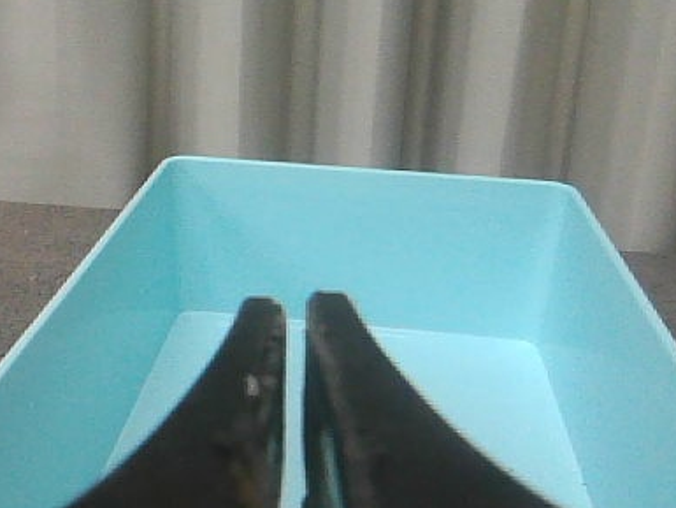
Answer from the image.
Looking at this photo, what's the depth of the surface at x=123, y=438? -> 43.0 cm
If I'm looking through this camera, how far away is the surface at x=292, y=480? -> 7.1 cm
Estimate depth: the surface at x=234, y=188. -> 51.6 cm
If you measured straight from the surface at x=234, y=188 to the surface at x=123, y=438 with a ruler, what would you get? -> 16.0 cm
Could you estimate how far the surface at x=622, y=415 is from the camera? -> 38.4 cm
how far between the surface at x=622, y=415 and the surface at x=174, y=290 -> 26.7 cm
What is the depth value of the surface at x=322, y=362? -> 9.5 cm
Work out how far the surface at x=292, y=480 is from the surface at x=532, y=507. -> 1.9 cm
